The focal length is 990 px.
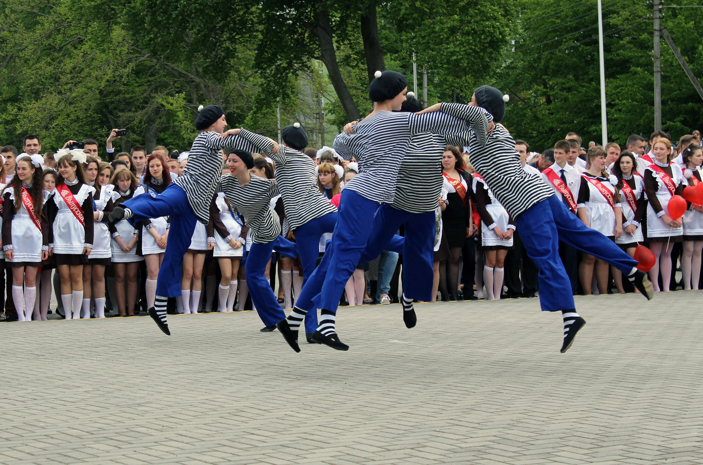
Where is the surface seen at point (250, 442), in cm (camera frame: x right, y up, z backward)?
(-52, -107, -505)

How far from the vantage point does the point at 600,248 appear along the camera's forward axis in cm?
776

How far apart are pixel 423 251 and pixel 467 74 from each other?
78.2ft

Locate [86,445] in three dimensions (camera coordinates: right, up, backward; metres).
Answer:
(-1.35, -1.09, -5.03)

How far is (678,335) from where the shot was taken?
912cm

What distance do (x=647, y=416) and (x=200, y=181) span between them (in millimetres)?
4891

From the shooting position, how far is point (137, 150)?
13.4m

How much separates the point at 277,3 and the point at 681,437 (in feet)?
94.9

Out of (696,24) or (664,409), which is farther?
(696,24)

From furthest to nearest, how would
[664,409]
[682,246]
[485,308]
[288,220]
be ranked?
[682,246] → [485,308] → [288,220] → [664,409]

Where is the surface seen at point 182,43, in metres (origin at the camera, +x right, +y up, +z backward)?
(-5.87, 6.57, -34.28)

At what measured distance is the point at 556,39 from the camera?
166 ft

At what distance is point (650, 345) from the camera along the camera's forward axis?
8.54 metres

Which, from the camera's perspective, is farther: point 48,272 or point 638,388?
point 48,272

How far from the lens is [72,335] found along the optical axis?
986cm

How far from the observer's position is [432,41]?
30078 millimetres

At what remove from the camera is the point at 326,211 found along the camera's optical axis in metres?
8.95

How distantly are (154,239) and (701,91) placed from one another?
86.0 feet

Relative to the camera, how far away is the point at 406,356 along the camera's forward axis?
8.03m

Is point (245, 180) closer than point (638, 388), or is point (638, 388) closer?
point (638, 388)

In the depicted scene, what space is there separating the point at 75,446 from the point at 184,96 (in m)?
36.4

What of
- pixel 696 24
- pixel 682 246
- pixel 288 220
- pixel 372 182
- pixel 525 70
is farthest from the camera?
pixel 525 70

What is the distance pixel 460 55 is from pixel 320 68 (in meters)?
16.4
